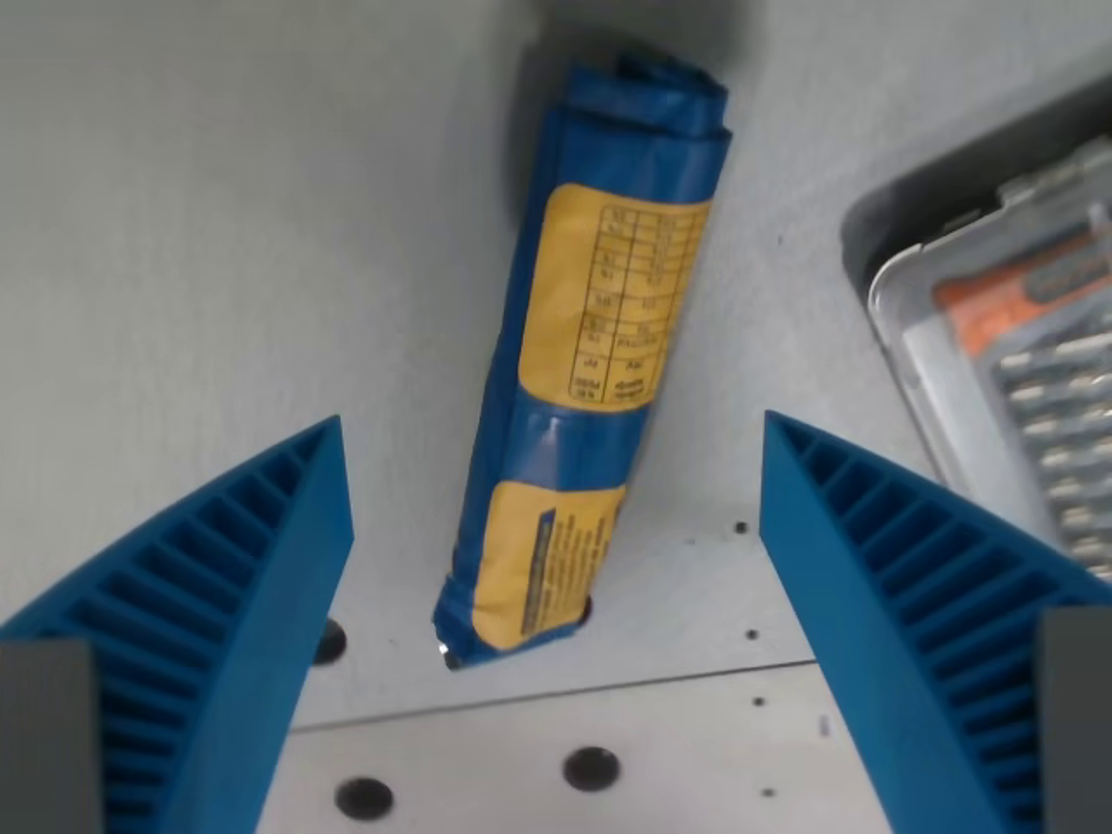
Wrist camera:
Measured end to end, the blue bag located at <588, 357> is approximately 145 millimeters.
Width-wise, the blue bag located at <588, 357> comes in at 38 millimeters.
